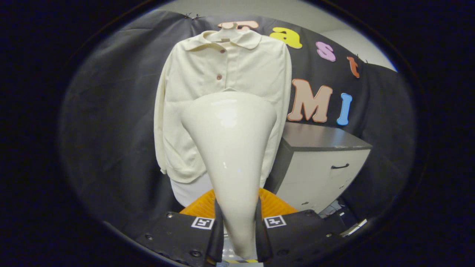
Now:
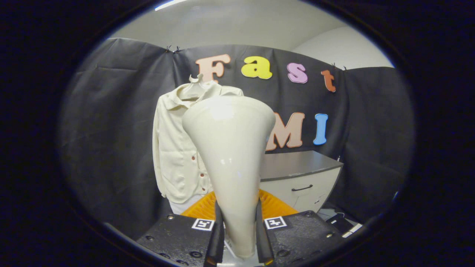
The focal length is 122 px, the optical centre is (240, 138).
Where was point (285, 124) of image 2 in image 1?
[313, 95]
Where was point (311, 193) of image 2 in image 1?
[342, 174]
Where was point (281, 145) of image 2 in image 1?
[307, 117]
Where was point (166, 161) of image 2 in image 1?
[173, 116]
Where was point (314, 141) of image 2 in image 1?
[338, 121]
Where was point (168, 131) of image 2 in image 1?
[183, 76]
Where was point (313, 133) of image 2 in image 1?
[338, 111]
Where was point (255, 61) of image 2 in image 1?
[284, 32]
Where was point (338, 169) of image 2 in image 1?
[368, 151]
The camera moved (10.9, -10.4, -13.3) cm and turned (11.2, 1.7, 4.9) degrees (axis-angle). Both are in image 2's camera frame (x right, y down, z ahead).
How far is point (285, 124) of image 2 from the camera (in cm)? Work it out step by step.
Same point in image 1: (313, 95)
Lens distortion: too large to triangulate
Depth by eye ~ 85.4 cm
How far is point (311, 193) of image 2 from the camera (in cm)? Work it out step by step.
Same point in image 1: (342, 174)
Lens distortion: too large to triangulate
Depth by eye ~ 48.9 cm
